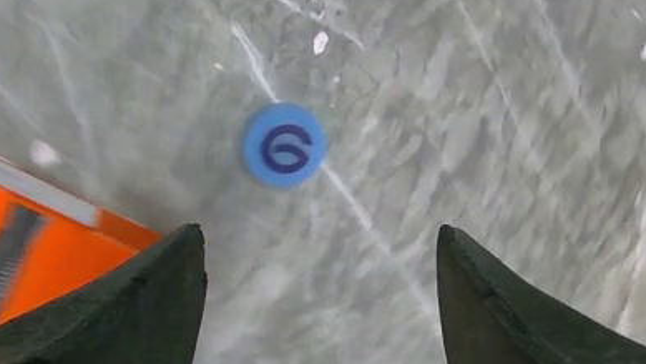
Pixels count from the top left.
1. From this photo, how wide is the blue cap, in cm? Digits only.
3
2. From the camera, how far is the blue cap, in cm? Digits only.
25
